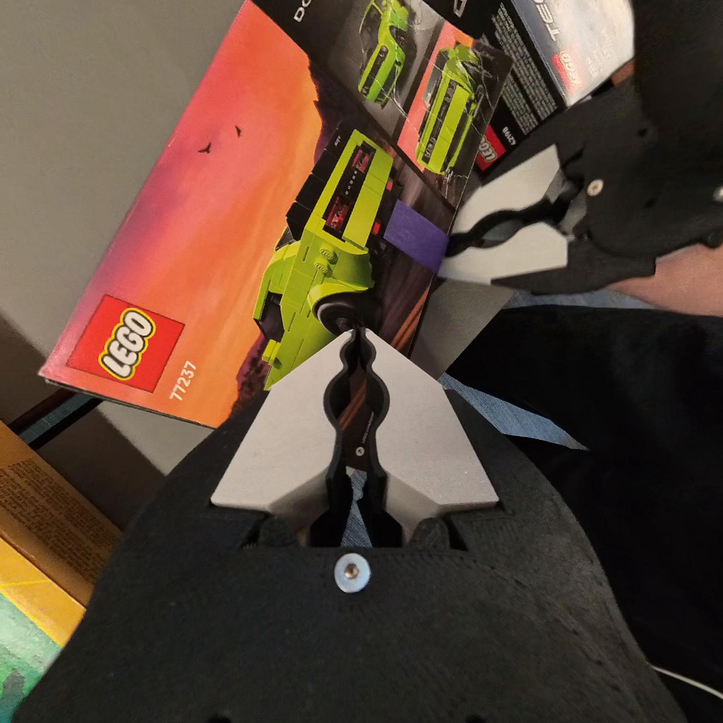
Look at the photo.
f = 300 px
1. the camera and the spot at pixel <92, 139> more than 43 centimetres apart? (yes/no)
no
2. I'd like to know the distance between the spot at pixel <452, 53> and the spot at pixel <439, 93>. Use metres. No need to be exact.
About 0.03 metres, straight-line.
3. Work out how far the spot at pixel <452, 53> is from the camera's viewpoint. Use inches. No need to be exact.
Roughly 7 inches from the viewpoint.
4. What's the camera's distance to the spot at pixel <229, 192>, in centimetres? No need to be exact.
About 13 centimetres.
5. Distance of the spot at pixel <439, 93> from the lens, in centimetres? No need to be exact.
The depth is 18 centimetres.
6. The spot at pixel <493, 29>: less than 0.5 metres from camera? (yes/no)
yes
